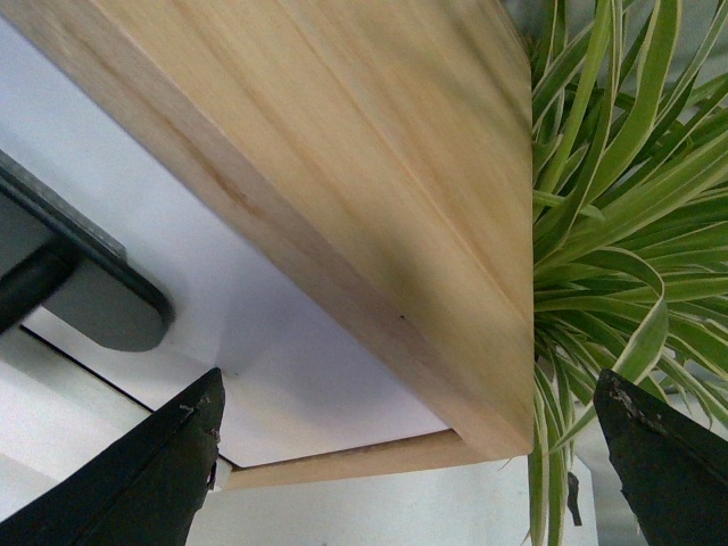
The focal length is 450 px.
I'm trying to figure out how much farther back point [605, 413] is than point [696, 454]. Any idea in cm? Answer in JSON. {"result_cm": 2.3}
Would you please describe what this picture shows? A close, tilted view shows a pale wooden structure with a white panel, a dark grey rounded part at the left, long striped green leaves at the right, and dark gripper fingers at the lower edges.
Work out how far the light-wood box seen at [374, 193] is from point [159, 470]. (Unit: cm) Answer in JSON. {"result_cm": 5.8}
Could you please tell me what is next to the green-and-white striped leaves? A light wooden structure is next to the leaves.
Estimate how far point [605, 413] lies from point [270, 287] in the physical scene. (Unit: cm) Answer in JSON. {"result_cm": 7.5}
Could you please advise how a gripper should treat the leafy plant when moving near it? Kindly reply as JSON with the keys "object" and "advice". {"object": "leafy plant", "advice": "Move slowly around it and avoid pinching or pulling the thin leaves, as they bend and tear easily."}
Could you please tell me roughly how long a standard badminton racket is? A standard badminton racket is about 67 centimetres long.
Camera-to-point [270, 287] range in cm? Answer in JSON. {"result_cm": 7.7}
